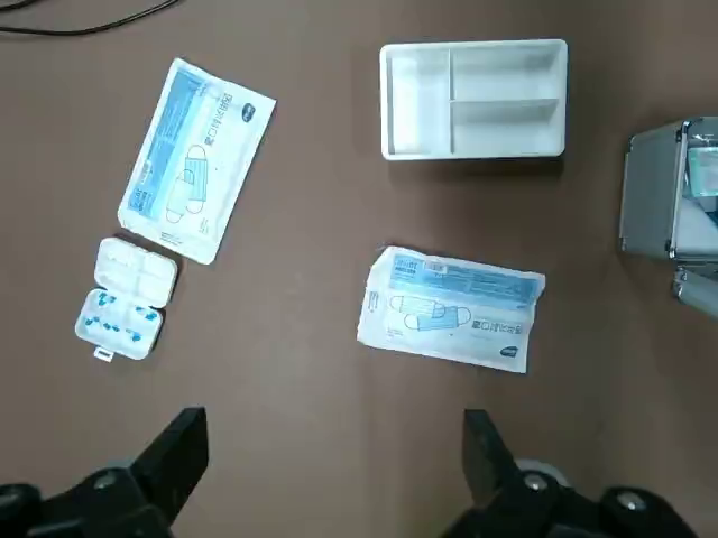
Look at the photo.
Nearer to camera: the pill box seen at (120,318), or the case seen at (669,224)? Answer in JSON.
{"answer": "case"}
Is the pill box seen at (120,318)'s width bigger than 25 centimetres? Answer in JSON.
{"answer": false}
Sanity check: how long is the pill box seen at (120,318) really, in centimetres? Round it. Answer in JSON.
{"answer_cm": 17}
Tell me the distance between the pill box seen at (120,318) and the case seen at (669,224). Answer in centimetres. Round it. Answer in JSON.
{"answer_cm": 72}
